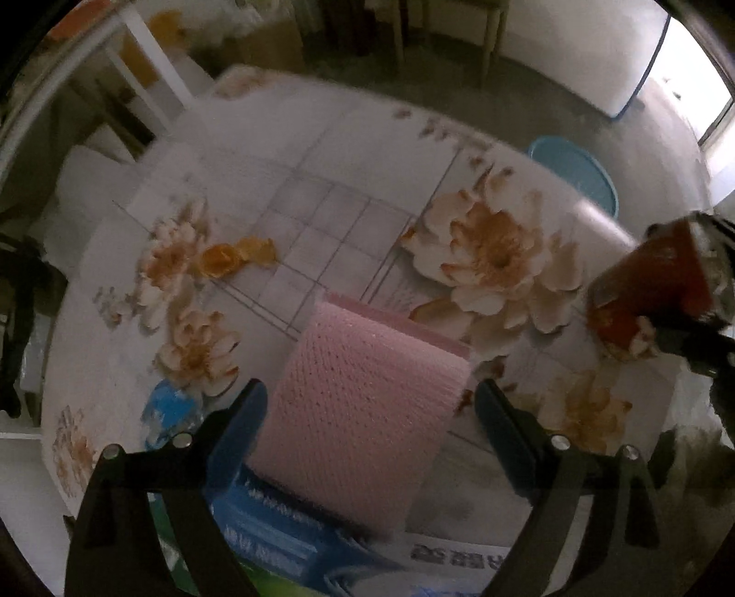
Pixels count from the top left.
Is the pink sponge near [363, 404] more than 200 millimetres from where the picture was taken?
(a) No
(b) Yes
(a) No
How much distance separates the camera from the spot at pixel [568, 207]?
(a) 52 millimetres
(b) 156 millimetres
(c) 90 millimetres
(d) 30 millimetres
(b) 156 millimetres
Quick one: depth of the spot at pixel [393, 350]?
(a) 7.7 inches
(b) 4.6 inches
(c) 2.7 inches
(b) 4.6 inches
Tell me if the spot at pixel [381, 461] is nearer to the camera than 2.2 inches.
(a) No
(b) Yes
(a) No
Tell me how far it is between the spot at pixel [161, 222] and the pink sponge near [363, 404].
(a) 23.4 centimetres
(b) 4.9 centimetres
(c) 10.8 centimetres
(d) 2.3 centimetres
(a) 23.4 centimetres
